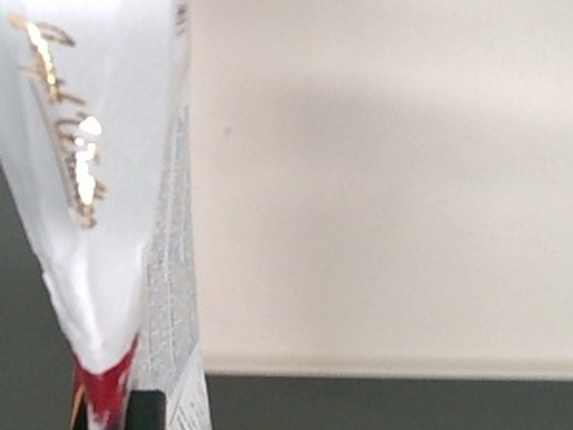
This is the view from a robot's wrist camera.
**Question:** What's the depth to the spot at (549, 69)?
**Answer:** 41.2 cm

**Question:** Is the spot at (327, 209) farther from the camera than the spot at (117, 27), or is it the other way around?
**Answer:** the spot at (327, 209)

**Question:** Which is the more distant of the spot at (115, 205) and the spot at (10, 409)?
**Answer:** the spot at (10, 409)

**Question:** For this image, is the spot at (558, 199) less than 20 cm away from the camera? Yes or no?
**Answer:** no

